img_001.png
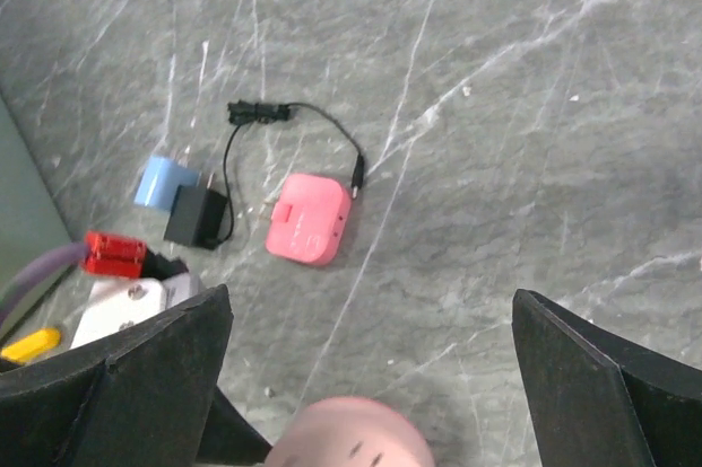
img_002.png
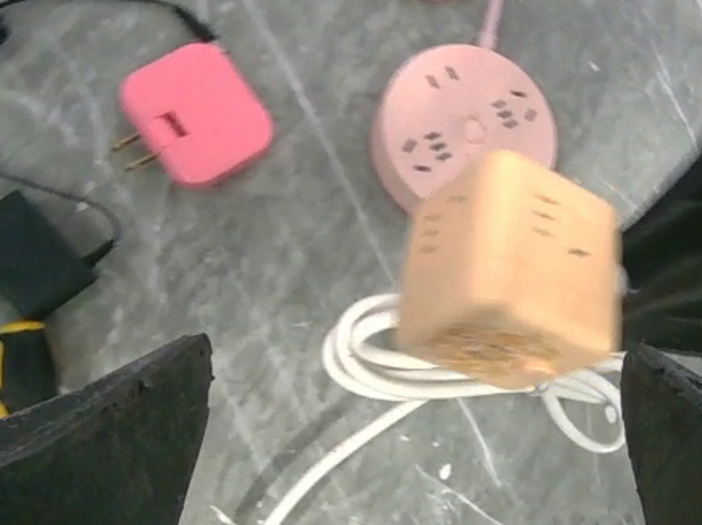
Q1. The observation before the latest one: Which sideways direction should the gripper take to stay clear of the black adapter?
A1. Right

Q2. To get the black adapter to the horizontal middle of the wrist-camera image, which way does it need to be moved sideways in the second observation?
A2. Right

